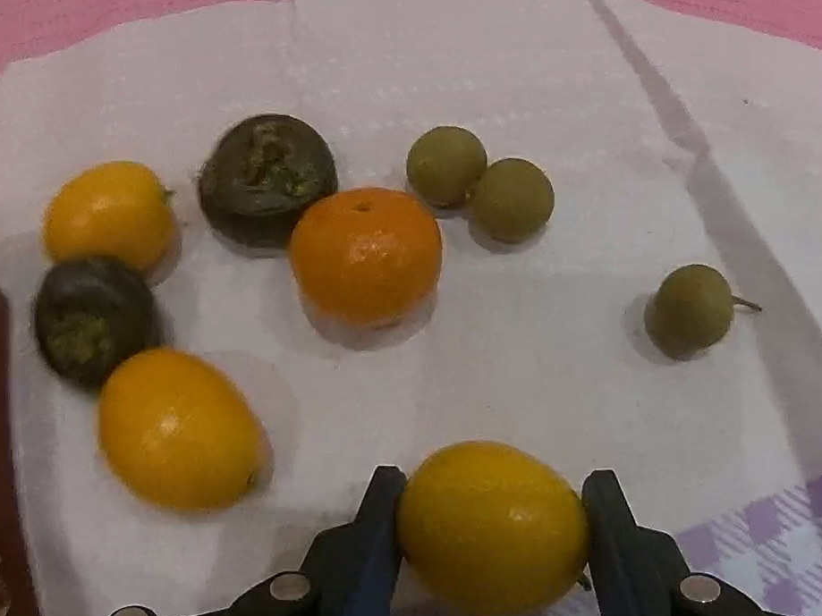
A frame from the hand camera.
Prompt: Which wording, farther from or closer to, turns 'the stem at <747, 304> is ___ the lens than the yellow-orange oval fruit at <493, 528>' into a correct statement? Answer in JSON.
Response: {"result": "farther from"}

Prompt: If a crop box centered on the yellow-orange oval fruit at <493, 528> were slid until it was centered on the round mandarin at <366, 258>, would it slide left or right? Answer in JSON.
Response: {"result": "left"}

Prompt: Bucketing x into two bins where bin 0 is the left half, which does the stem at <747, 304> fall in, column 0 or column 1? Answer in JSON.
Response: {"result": "column 1"}

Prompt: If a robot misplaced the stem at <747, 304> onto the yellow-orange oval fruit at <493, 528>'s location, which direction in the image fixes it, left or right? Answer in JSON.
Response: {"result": "right"}

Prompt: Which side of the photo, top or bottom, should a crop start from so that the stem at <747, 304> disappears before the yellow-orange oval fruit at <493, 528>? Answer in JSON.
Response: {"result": "top"}

